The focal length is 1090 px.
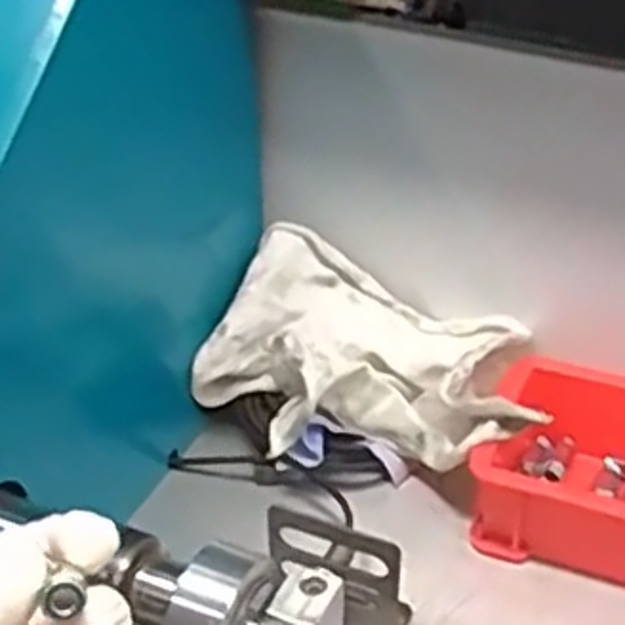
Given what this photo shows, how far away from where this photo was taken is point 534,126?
519 millimetres

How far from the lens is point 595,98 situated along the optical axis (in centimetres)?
50.2

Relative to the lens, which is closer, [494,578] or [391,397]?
[494,578]

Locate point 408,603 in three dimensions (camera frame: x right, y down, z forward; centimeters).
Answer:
(4.4, 13.2, 48.9)

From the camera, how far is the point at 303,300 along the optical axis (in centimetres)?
58.8

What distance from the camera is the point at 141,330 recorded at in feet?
1.943

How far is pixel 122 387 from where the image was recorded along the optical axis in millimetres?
594

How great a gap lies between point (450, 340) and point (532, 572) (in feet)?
0.443

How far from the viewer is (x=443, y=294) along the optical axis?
0.582 metres

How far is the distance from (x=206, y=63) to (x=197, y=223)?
3.65 inches

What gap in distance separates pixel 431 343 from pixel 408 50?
15.4cm

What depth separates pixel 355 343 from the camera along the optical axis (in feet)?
1.878

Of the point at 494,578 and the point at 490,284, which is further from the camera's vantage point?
the point at 490,284

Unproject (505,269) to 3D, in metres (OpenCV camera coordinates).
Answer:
(0.100, -0.022, 0.564)

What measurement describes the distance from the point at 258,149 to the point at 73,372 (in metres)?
0.154

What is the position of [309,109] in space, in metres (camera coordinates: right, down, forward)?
(-0.001, -0.101, 0.552)

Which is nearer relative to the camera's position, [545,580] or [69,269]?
[545,580]

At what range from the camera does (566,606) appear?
19.10 inches

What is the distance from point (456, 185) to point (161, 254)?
0.532 feet

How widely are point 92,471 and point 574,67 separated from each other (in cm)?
32.5

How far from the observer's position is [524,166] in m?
0.531
